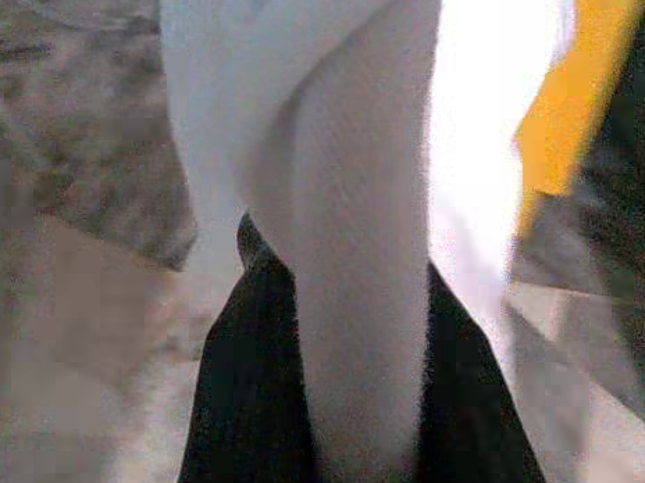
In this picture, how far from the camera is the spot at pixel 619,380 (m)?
around 0.84 m
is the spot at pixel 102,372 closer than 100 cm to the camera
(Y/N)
Y
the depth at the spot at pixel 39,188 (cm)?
around 98 cm
